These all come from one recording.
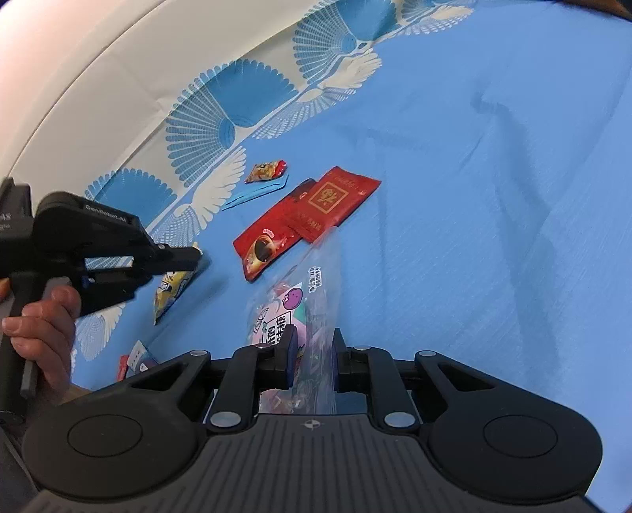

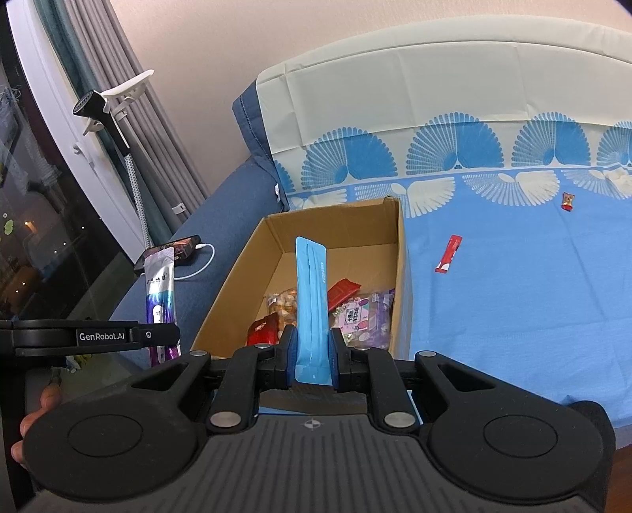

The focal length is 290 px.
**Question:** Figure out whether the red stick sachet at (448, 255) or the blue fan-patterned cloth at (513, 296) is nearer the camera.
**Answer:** The blue fan-patterned cloth.

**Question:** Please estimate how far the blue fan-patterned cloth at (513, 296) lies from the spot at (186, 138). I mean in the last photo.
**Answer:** 122.4 centimeters.

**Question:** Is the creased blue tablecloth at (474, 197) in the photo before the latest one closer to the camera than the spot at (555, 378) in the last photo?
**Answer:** Yes.

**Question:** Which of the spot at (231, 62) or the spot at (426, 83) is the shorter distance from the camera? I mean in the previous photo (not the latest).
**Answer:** The spot at (426, 83).

